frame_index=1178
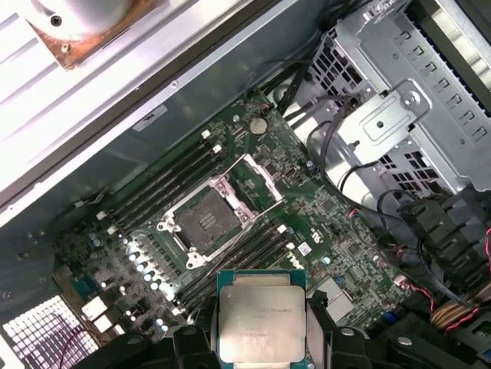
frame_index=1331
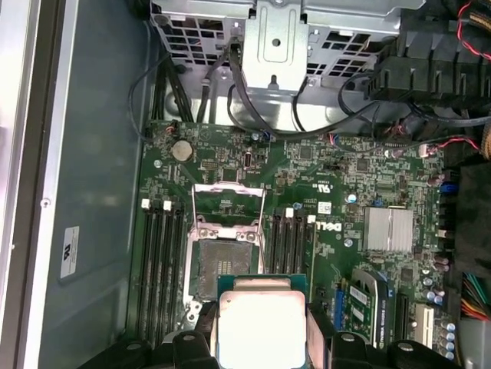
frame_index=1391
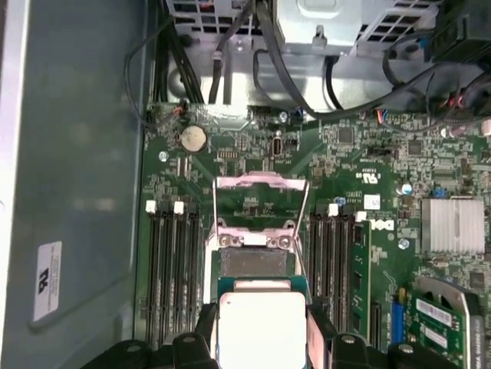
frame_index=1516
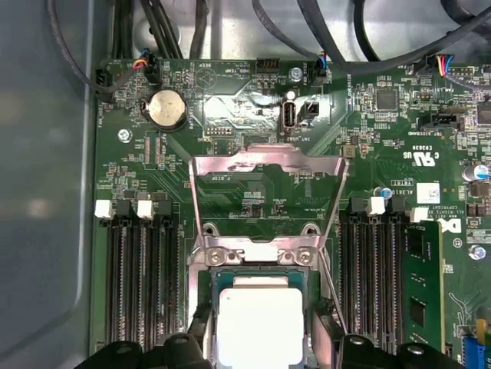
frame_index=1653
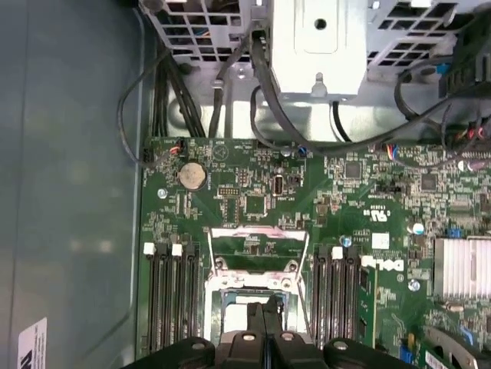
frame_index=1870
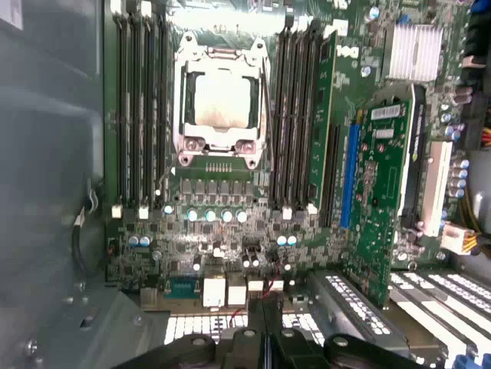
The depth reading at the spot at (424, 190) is 277 millimetres.
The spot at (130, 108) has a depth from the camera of 223 millimetres.
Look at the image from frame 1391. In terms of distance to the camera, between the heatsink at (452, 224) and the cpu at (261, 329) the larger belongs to the heatsink.
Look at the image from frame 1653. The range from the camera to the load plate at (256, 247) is 234 millimetres.
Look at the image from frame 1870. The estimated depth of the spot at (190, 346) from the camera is 94 millimetres.
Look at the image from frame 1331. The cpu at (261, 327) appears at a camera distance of 146 millimetres.
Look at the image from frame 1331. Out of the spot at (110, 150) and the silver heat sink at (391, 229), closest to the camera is the spot at (110, 150).
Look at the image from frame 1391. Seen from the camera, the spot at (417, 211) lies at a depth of 247 millimetres.
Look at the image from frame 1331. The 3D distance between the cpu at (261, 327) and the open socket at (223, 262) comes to 154 millimetres.
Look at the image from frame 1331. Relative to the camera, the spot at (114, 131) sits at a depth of 242 millimetres.
